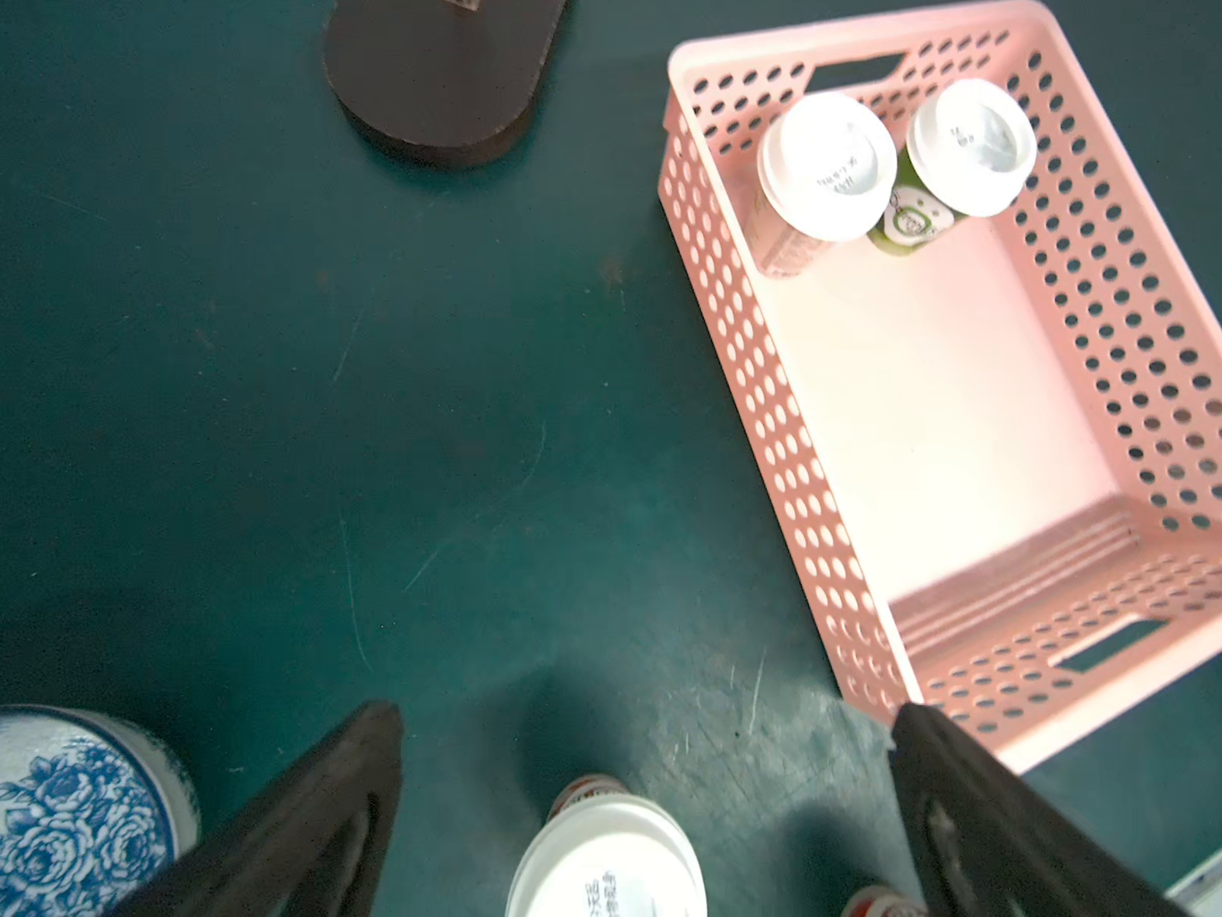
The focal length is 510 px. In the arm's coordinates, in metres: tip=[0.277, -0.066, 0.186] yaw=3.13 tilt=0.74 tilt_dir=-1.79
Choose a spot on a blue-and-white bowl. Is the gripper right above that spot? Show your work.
Blue-and-white bowl: at (58, 794)
Going straight down, the gripper lands at: (587, 640)
Gap right in the image ≈ -0.210 m
Gap up in the image ≈ -0.049 m
Image right, in the arm's axes = (cos(yaw), sin(yaw)) = (cos(3.13), sin(3.13)) = (-1.000, 0.012)
Image up, in the arm's axes = (-sin(yaw), cos(yaw)) = (-0.012, -1.000)
Move = gap right · image right + gap up · image up = -0.210 · (-1.000, 0.012) + (-0.049) · (-0.012, -1.000) = (0.211, 0.046) m
Target = tip + move = (0.277, -0.066) + (0.211, 0.046) = (0.488, -0.020) m
Length of the move = √(0.211² + 0.046²) = 0.216 m
Lined up (within 0.02 m)? 0.216 ≥ 0.02, so no
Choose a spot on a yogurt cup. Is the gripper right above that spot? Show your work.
Yogurt cup: at (608, 861)
Going straight down, the gripper lands at: (587, 640)
Gap right in the image ≈ 0.003 m
Gap up in the image ≈ -0.061 m
Image right, in the arm's axes = (cos(yaw), sin(yaw)) = (cos(3.13), sin(3.13)) = (-1.000, 0.012)
Image up, in the arm's axes = (-sin(yaw), cos(yaw)) = (-0.012, -1.000)
Move = gap right · image right + gap up · image up = 0.003 · (-1.000, 0.012) + (-0.061) · (-0.012, -1.000) = (-0.002, 0.061) m
Target = tip + move = (0.277, -0.066) + (-0.002, 0.061) = (0.275, -0.005) m
Length of the move = √((-0.002)² + 0.061²) = 0.061 m
Lined up (within 0.02 m)? 0.061 ≥ 0.02, so no
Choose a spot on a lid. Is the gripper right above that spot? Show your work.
Lid: at (970, 135)
Going straight down, the gripper lands at: (587, 640)
Gap right in the image ≈ 0.197 m
Gap up in the image ≈ 0.247 m
Image right, in the arm's axes = (cos(yaw), sin(yaw)) = (cos(3.13), sin(3.13)) = (-1.000, 0.012)
Image up, in the arm's axes = (-sin(yaw), cos(yaw)) = (-0.012, -1.000)
Move = gap right · image right + gap up · image up = 0.197 · (-1.000, 0.012) + 0.247 · (-0.012, -1.000) = (-0.200, -0.245) m
Target = tip + move = (0.277, -0.066) + (-0.200, -0.245) = (0.077, -0.311) m
Length of the move = √((-0.200)² + (-0.245)²) = 0.316 m
Lined up (within 0.02 m)? 0.316 ≥ 0.02, so no
